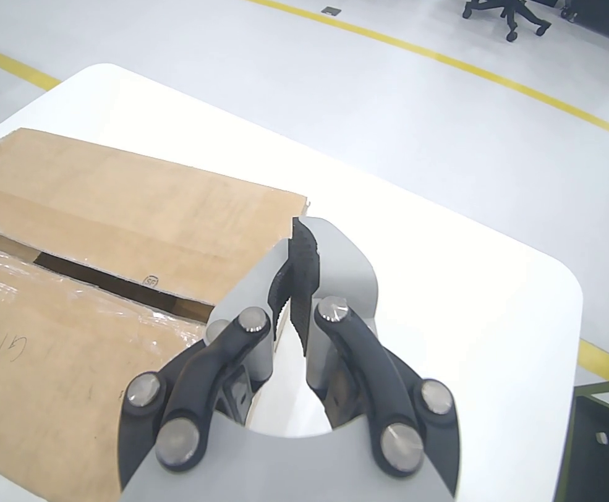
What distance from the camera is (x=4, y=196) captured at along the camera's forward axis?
233mm

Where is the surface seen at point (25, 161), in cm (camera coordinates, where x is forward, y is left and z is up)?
(25.5, 26.2, 8.4)

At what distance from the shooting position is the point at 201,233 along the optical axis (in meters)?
0.225

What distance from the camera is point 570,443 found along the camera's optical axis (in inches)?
30.19

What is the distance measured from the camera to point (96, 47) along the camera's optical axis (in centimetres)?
162.4

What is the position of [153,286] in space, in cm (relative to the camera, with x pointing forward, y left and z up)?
(19.9, 10.4, -2.5)

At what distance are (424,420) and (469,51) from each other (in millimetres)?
2487

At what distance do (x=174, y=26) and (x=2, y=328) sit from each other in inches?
89.87

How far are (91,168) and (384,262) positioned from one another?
351 mm

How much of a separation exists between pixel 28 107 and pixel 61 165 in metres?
0.471

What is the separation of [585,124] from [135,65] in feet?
8.519

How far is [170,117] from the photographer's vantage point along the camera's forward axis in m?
0.529

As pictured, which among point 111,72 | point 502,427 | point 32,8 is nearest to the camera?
point 502,427

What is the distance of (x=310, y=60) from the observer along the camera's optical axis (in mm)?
1691

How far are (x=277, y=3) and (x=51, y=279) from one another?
254.1 cm

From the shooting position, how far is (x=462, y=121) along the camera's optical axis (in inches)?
60.20

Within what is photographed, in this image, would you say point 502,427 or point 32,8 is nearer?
point 502,427

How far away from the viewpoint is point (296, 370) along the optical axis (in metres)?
0.342

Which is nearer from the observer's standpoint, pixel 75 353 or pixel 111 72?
pixel 75 353

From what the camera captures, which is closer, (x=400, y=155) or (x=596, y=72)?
(x=400, y=155)

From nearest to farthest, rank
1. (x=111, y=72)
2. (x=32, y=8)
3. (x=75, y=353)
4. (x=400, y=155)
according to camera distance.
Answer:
(x=75, y=353), (x=111, y=72), (x=400, y=155), (x=32, y=8)

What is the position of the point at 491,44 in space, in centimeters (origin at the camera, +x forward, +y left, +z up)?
(193.1, -129.1, 141.9)

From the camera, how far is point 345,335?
7.7 cm
